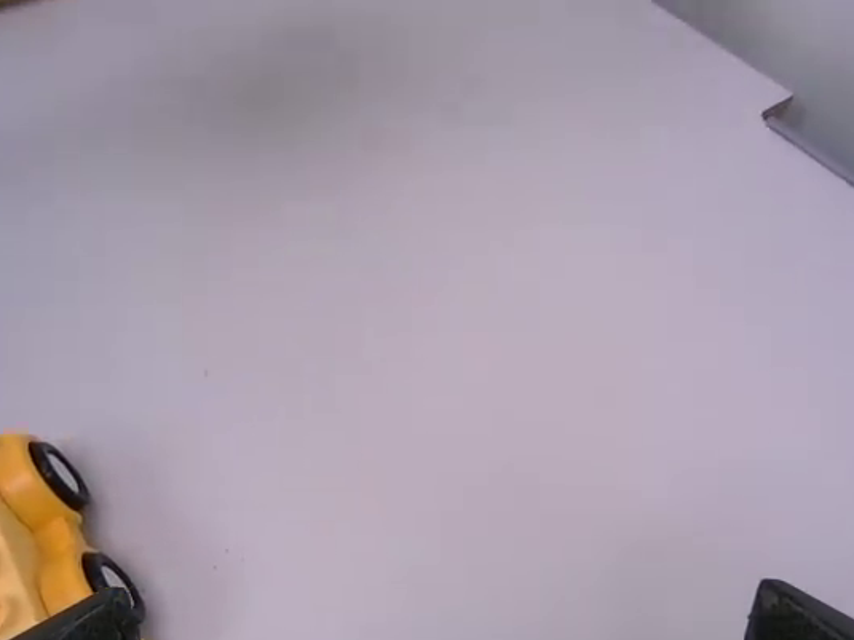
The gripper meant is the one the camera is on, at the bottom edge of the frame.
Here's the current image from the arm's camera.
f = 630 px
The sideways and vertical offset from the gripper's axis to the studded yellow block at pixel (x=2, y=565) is 0.12 m left and 0.05 m down.
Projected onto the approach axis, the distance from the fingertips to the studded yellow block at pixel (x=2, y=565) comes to 0.06 m.
